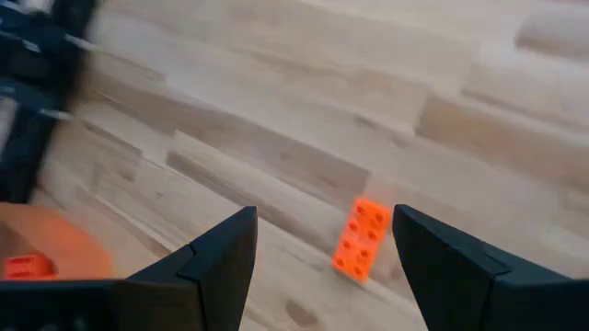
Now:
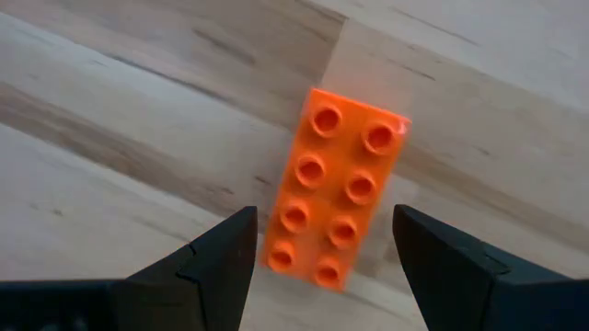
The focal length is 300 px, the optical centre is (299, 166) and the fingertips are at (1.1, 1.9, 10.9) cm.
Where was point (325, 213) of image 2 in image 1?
[358, 244]
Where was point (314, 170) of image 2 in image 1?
[354, 227]
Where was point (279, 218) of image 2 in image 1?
[340, 244]
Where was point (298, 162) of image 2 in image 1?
[349, 223]
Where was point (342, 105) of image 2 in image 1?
[366, 204]
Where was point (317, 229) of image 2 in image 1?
[354, 250]
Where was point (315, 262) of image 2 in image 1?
[353, 265]
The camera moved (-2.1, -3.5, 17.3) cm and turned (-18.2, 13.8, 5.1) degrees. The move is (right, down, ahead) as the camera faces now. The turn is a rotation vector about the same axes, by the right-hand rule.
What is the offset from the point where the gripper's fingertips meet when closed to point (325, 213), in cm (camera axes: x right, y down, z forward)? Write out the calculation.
In image 1: (358, 244)
Lens distortion: small
Without the rotation = (358, 244) rotated by (18.2, -13.8, -5.1) degrees = (286, 144)
Shift in y = 144 − 213 = -69 px
Pixels from centre = 144 − 166 = -22 px
Depth = (focal length × move down − pixels from centre × move ahead) ÷ shift = (300 × (-3.5) − (-22) × 17.3) ÷ (-69) = (-1050 − (-380.6)) ÷ (-69) = -669.4 ÷ (-69) = 9.7 cm
Right of the camera = (x − centre x) × depth ÷ focal length = (325 − 299) × 9.7 ÷ 300 = 0.8 cm
Down from the camera = (y − centre y) × depth ÷ focal length = (213 − 166) × 9.7 ÷ 300 = 1.5 cm
From the fingertips = (right, down, depth) − fingertips = (0.8, 1.5, 9.7) − (1.1, 1.9, 10.9) = (-0.3, -0.4, -1.2) cm
Between the fingers? yes
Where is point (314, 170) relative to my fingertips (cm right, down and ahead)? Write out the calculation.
In image 1: (354, 227)
Lens distortion: small
Without the rotation = (354, 227) rotated by (18.2, -13.8, -5.1) degrees = (281, 128)
Shift in y = 128 − 170 = -42 px
Pixels from centre = 128 − 166 = -38 px
Depth = (focal length × move down − pixels from centre × move ahead) ÷ shift = (300 × (-3.5) − (-38) × 17.3) ÷ (-42) = (-1050 − (-657.4)) ÷ (-42) = -392.6 ÷ (-42) = 9.3 cm
Right of the camera = (x − centre x) × depth ÷ focal length = (314 − 299) × 9.3 ÷ 300 = 0.5 cm
Down from the camera = (y − centre y) × depth ÷ focal length = (170 − 166) × 9.3 ÷ 300 = 0.1 cm
From the fingertips = (right, down, depth) − fingertips = (0.5, 0.1, 9.3) − (1.1, 1.9, 10.9) = (-0.6, -1.8, -1.6) cm
Between the fingers? no
